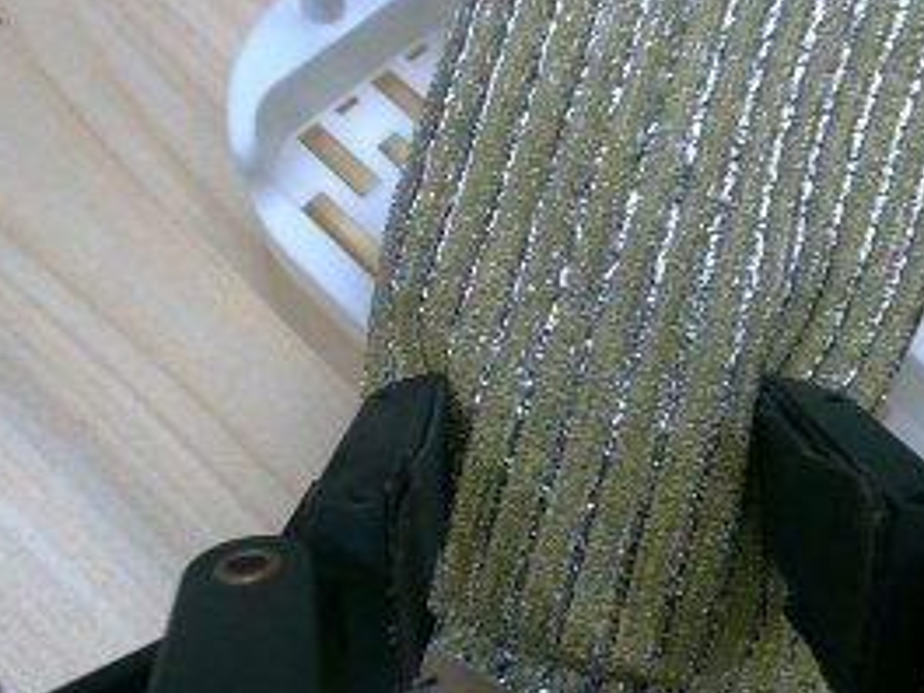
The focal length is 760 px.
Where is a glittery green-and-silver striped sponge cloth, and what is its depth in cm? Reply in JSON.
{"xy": [677, 194], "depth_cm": 9.4}
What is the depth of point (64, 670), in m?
0.12
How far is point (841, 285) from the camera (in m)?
0.10
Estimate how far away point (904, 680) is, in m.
0.07
